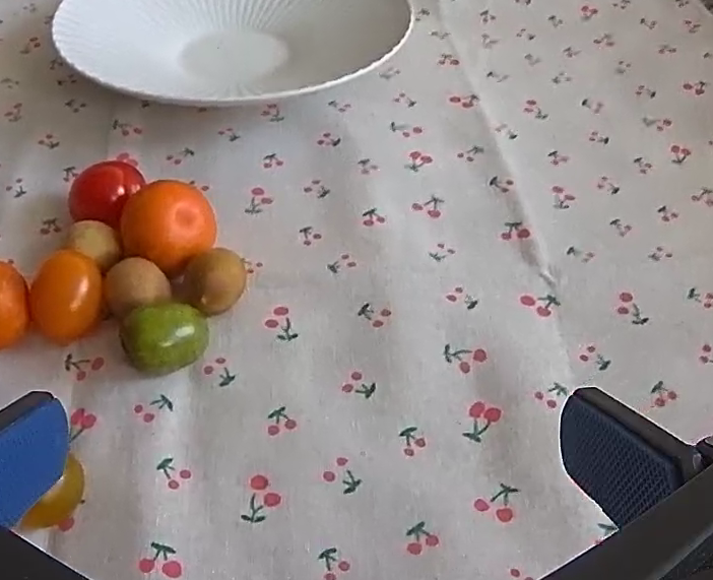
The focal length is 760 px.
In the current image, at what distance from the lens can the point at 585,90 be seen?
44.6cm

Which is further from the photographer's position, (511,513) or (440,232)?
(440,232)

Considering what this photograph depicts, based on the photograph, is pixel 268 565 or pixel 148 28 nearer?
pixel 268 565

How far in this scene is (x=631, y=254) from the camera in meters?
0.347

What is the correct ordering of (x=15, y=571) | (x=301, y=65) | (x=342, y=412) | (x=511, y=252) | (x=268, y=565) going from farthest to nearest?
(x=301, y=65) > (x=511, y=252) > (x=342, y=412) > (x=268, y=565) > (x=15, y=571)

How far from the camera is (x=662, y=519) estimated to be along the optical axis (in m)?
0.074

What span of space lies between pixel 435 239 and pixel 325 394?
0.101 m

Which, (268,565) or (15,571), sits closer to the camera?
(15,571)

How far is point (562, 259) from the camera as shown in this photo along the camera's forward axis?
345 mm

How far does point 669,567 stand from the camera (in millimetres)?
66

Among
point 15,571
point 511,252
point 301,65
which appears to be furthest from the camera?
point 301,65

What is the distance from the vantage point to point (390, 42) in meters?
0.406

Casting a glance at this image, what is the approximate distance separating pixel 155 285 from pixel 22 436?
0.199 meters

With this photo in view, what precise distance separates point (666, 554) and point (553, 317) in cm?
26.2

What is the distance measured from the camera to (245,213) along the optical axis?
14.11 inches

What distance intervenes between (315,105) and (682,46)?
258 millimetres

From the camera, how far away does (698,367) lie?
30.2 cm

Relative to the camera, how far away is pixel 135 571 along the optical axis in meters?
0.233

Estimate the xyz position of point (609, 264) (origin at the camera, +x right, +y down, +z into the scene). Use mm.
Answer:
(119, -10, 343)

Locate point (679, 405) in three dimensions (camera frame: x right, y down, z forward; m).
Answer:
(0.132, 0.049, 0.289)

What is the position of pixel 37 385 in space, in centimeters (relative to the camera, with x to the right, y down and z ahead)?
(-12.7, 4.0, 28.4)

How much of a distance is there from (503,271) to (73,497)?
0.676ft

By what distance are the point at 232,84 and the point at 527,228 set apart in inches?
7.44
